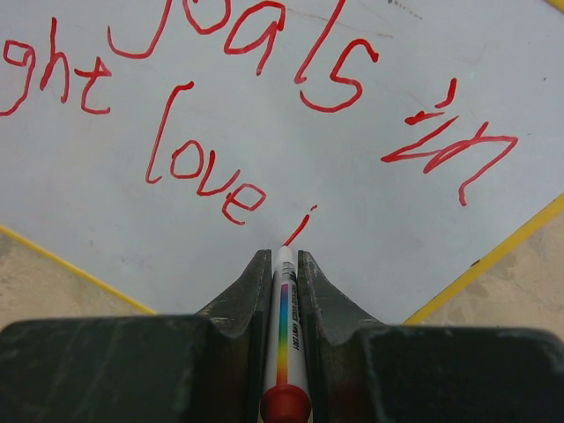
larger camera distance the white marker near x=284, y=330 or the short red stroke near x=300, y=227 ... the short red stroke
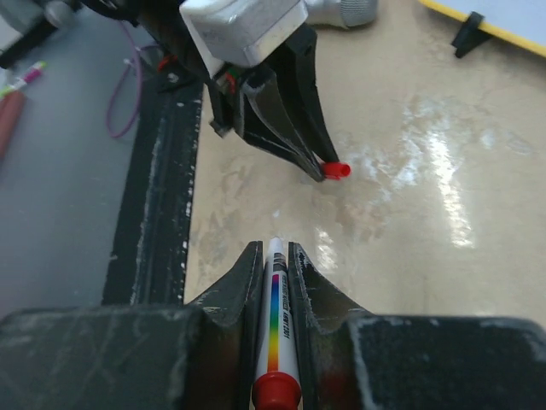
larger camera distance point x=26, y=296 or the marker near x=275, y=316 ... point x=26, y=296
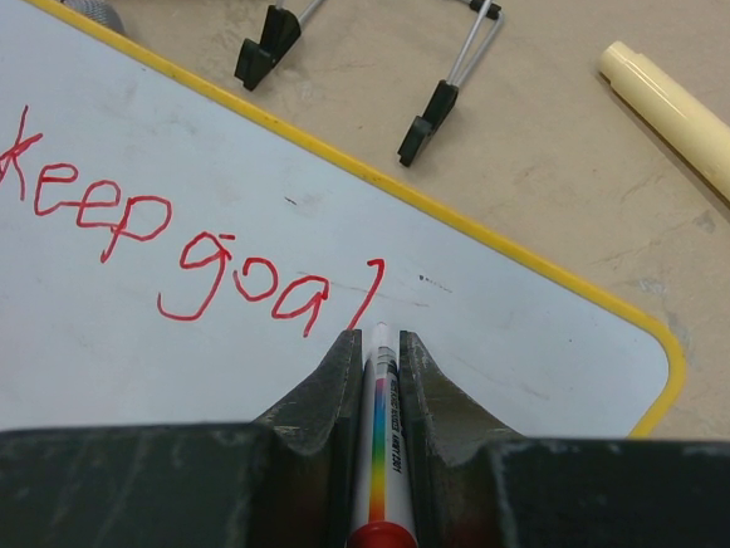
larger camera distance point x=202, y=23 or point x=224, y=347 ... point x=202, y=23
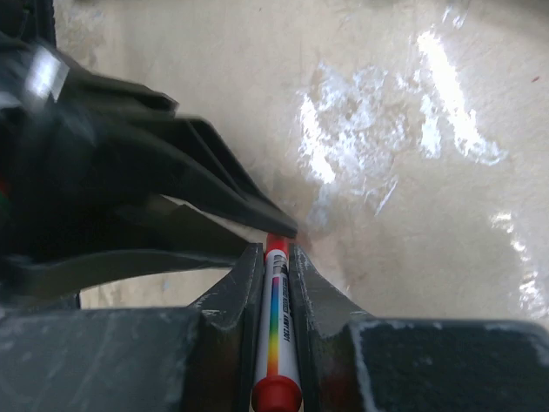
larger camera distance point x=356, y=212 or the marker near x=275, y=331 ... point x=356, y=212
